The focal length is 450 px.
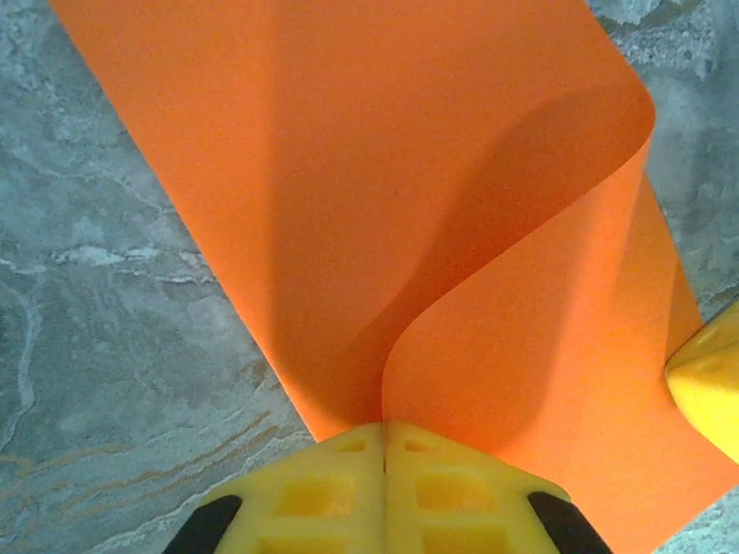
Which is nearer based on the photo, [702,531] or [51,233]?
[51,233]

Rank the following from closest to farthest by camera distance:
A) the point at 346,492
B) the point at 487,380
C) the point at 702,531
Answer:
1. the point at 346,492
2. the point at 487,380
3. the point at 702,531

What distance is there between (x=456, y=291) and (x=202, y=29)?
71 millimetres

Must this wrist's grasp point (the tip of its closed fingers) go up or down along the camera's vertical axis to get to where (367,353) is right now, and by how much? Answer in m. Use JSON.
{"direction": "up", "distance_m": 0.019}

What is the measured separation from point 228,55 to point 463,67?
0.048 meters

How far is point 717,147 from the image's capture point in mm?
114

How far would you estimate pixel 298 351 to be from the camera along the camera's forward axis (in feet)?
0.301

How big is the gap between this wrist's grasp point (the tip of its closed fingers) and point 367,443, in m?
0.014

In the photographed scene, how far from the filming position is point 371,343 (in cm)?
9.5

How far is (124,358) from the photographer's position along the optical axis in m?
0.085

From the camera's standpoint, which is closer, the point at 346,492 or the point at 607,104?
the point at 346,492

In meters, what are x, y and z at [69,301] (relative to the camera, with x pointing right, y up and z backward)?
(-0.056, -0.004, -0.082)

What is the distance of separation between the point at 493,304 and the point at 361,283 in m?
0.030

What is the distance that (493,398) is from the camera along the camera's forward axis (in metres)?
0.101

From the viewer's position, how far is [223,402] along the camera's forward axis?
0.090 metres

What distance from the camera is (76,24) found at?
0.257 ft

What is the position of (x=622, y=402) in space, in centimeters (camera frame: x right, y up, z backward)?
(6.1, -3.1, -11.1)

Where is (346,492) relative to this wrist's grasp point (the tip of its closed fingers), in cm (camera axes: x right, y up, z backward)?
(-0.6, 0.2, 2.4)

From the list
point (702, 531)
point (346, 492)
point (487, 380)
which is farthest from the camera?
point (702, 531)

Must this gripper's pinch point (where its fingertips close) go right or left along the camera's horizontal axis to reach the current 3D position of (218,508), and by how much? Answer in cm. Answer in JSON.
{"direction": "left", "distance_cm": 2.3}

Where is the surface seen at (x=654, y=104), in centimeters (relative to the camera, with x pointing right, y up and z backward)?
(6.8, 4.2, -10.9)

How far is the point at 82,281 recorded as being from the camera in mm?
82

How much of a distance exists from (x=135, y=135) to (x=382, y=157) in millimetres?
46

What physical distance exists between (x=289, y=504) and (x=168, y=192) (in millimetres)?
59

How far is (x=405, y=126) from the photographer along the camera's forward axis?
9.3cm

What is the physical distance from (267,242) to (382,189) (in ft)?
0.084

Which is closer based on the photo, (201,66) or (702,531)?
(201,66)
